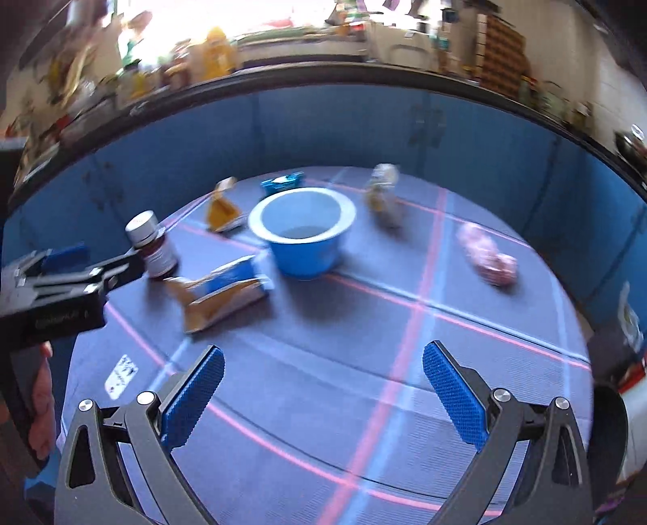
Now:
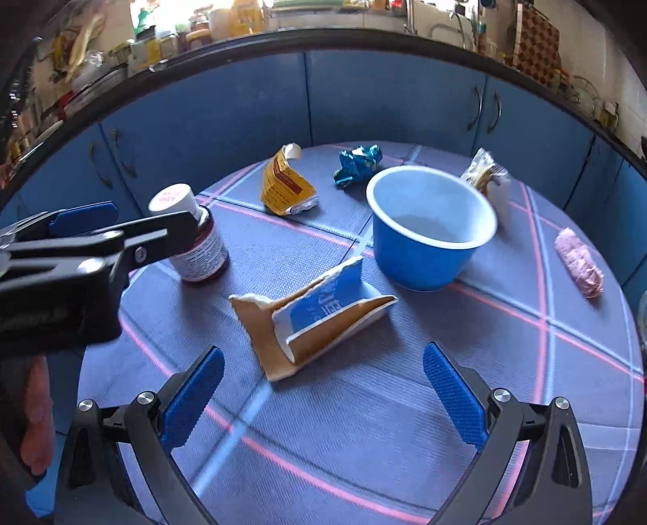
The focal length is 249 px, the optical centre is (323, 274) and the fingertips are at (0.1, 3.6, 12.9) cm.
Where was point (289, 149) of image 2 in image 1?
[226, 182]
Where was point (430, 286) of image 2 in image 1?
[307, 275]
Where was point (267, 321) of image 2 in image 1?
[187, 294]
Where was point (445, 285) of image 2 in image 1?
[319, 275]
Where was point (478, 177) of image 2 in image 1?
[370, 188]
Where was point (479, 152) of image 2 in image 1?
[379, 166]
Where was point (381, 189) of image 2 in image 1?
[270, 209]
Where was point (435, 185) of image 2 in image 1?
[317, 200]
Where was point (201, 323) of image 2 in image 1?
[157, 302]
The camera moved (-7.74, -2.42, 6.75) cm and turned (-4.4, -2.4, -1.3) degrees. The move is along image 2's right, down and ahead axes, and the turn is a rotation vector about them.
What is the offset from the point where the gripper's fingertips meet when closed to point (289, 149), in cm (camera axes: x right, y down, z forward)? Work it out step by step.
Match in image 1: (226, 182)
Lens distortion: too large to triangulate
Depth by eye: about 21.1 cm
Right of the camera: about -3.2 cm
Down from the camera: about -11.7 cm
Offset = (right, down, depth) - fingertips = (-3.2, -11.7, 21.1) - (0.1, 3.6, 12.9) = (-3.3, -15.3, 8.2) cm
Between the fingers? no
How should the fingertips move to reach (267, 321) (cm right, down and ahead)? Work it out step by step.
Match in image 1: (187, 294)
Lens distortion: too large to triangulate
Depth by eye: about 12.8 cm
Right of the camera = (x - centre x) * depth / focal length = (267 - 323) * 12.8 / 249 = -2.9 cm
Down from the camera = (y - centre y) * depth / focal length = (321 - 274) * 12.8 / 249 = 2.4 cm
Offset = (right, down, depth) - fingertips = (-2.9, 2.4, 12.8) - (0.1, 3.6, 12.9) = (-3.0, -1.2, -0.1) cm
Between the fingers? maybe
